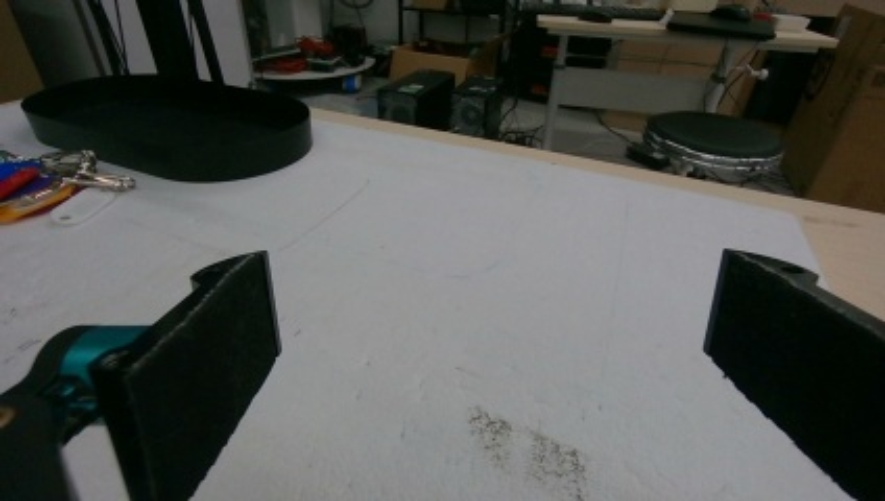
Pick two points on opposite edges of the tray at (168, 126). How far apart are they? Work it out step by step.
Real size ≈ 25.3 cm
Edges: (32, 128), (309, 128)
Size in the image = 309 - 32 = 277 px
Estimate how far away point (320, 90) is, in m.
2.860
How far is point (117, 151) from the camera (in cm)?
37.6
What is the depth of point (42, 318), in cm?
23.4
